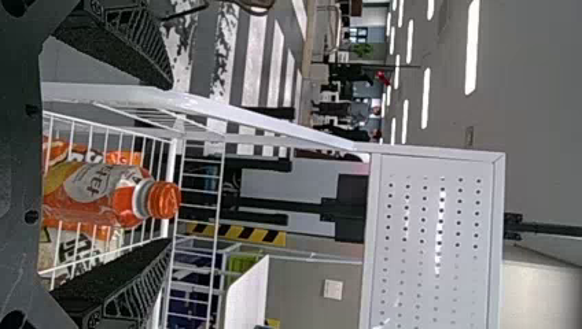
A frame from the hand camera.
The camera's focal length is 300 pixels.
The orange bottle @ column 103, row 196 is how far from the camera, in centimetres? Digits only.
28.0
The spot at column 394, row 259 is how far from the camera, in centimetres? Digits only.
44.5
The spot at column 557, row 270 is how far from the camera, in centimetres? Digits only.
180.8
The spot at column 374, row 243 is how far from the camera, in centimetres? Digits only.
45.1
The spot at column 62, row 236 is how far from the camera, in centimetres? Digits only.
49.1
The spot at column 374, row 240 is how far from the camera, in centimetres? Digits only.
45.1
